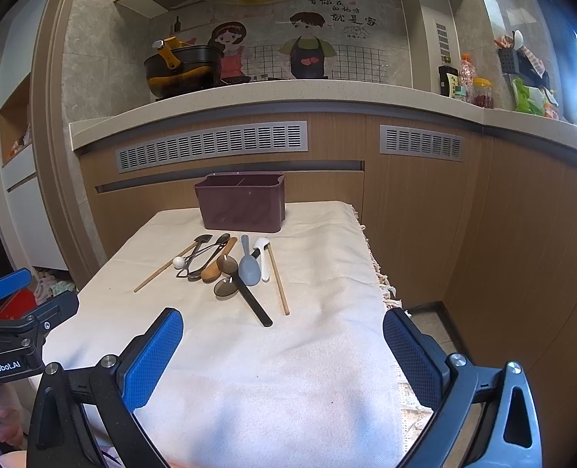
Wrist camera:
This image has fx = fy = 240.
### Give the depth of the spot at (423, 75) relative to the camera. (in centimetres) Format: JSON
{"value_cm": 79.6}

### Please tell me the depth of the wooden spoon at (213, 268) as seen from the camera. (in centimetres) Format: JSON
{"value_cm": 37.1}

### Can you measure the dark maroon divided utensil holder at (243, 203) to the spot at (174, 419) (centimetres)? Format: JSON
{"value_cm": 38.9}

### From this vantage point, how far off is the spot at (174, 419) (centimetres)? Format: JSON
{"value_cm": 15.5}

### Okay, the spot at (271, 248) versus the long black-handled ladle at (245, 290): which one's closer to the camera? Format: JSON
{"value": "long black-handled ladle at (245, 290)"}

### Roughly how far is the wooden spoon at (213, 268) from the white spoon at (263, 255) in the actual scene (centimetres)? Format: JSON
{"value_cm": 8.8}

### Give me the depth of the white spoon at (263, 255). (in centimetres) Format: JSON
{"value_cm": 40.7}

